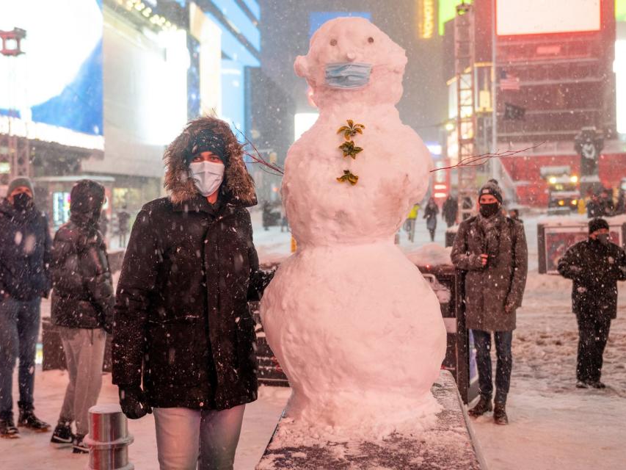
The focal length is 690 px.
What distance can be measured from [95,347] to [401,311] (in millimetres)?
2556

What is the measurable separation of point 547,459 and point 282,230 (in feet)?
83.9

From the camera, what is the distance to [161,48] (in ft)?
150

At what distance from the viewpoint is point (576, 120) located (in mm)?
54939

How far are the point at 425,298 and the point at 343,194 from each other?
20.7 inches

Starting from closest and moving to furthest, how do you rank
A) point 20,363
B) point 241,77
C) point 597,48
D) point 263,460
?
1. point 263,460
2. point 20,363
3. point 597,48
4. point 241,77

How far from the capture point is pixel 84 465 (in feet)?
14.1

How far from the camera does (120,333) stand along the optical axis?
2520 millimetres

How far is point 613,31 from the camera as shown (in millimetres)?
55670

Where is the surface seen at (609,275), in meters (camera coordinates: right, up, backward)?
(2.61, -0.36, -6.04)

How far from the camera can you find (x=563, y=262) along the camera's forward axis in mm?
6244

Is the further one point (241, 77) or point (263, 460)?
point (241, 77)

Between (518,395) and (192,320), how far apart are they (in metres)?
4.21

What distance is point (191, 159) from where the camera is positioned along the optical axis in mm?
2686

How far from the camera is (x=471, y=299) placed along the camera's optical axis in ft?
17.4

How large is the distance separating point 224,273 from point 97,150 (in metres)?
33.5

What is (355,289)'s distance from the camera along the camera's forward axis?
8.57ft

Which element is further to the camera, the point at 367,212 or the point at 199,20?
the point at 199,20

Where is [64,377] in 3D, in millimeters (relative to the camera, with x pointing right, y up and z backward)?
(-2297, -1322, -6381)

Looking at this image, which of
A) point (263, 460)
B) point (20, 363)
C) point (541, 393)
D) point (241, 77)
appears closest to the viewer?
point (263, 460)

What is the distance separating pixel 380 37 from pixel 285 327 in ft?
4.09

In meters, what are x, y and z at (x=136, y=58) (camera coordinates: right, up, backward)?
(-10.58, 10.56, -41.19)

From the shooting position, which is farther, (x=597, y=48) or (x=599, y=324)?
(x=597, y=48)
